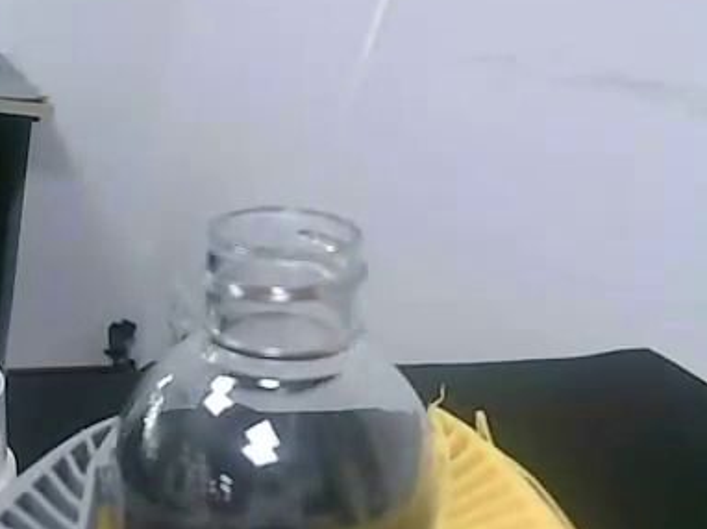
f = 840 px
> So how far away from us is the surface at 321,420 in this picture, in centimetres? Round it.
About 10 centimetres.
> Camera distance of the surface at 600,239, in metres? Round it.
About 0.87 metres.
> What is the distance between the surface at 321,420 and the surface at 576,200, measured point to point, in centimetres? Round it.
About 83 centimetres.
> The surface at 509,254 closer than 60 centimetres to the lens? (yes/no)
No.
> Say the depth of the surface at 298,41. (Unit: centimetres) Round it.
About 128 centimetres.
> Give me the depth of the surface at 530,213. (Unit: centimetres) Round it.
About 94 centimetres.
